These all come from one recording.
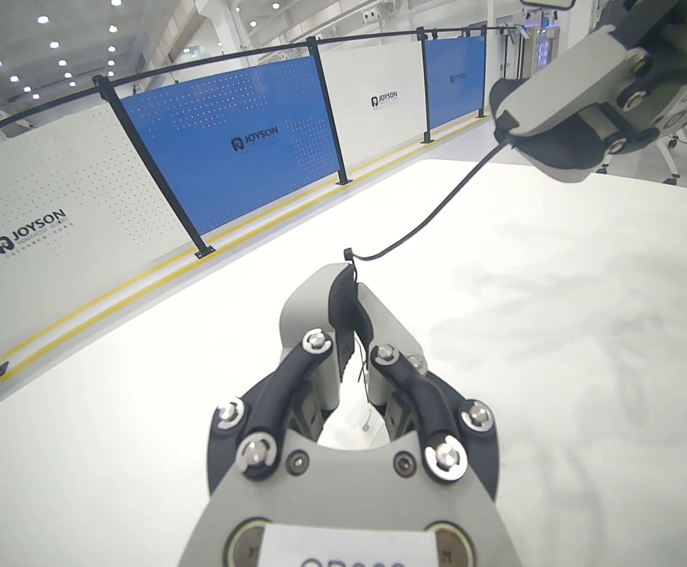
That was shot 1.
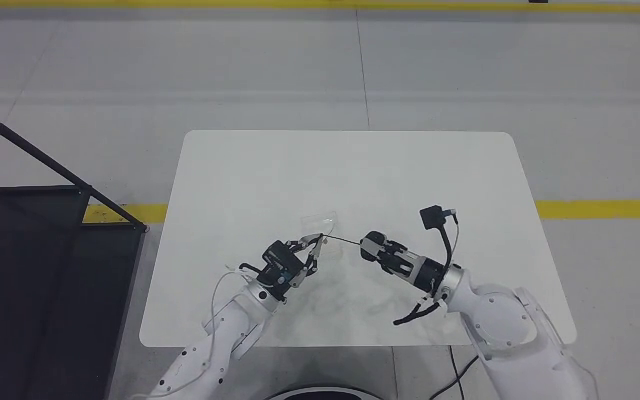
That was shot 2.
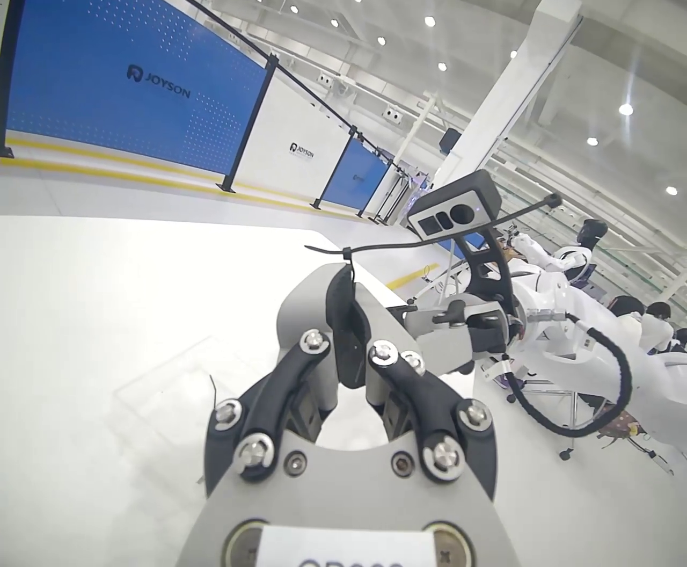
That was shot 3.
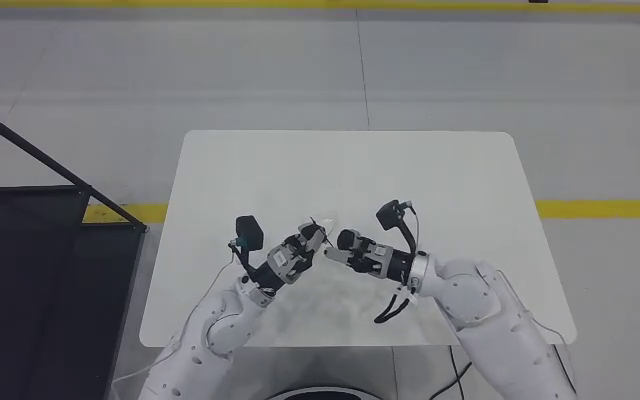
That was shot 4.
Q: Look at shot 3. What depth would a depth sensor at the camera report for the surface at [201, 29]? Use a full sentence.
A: The depth of the surface at [201, 29] is 144 centimetres.
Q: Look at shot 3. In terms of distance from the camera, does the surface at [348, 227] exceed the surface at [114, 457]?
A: yes
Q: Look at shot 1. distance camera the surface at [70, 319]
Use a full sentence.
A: The scene depth at the surface at [70, 319] is 150 centimetres.
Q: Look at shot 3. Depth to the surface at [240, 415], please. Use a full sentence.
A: The surface at [240, 415] lies at roughly 7 centimetres from the camera.
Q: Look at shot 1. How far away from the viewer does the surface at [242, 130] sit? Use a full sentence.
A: The estimated depth of the surface at [242, 130] from the camera is 179 centimetres.
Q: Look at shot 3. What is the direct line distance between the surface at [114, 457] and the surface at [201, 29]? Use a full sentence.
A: Measured in 3D, the distance from the surface at [114, 457] to the surface at [201, 29] is 223 centimetres.
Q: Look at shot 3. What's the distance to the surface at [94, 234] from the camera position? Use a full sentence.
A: The scene depth at the surface at [94, 234] is 32 centimetres.
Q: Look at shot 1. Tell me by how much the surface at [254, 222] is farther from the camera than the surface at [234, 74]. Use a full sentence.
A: The offset in depth of the surface at [254, 222] relative to the surface at [234, 74] is 50 centimetres.
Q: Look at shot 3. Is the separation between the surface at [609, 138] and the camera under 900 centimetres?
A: yes
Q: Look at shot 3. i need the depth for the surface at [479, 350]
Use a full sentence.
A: The estimated depth of the surface at [479, 350] from the camera is 16 centimetres.
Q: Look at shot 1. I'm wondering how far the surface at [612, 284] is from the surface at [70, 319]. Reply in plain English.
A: Straight-line distance, the surface at [70, 319] to the surface at [612, 284]: 239 centimetres.
